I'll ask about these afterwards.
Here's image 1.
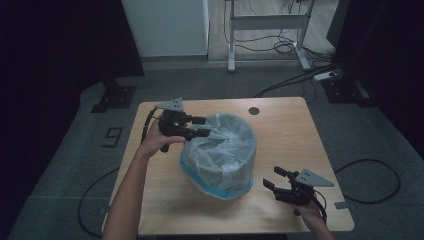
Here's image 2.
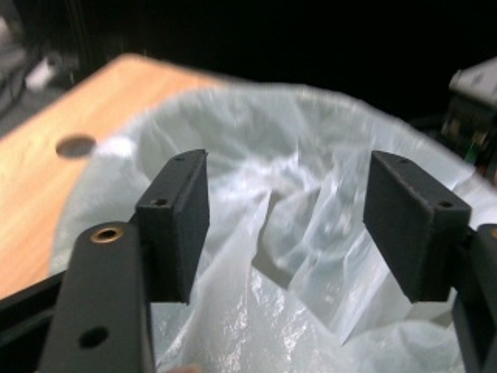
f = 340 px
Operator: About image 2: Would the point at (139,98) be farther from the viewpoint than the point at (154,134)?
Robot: Yes
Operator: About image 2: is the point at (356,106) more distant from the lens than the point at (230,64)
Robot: No
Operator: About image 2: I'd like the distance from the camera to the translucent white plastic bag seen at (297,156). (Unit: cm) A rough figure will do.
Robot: 21 cm
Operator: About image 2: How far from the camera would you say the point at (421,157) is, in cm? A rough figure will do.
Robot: 20 cm
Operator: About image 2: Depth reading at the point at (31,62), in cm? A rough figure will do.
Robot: 167 cm
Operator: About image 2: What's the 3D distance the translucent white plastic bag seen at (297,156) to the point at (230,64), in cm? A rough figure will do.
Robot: 122 cm
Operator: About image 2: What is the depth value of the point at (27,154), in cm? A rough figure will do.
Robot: 43 cm
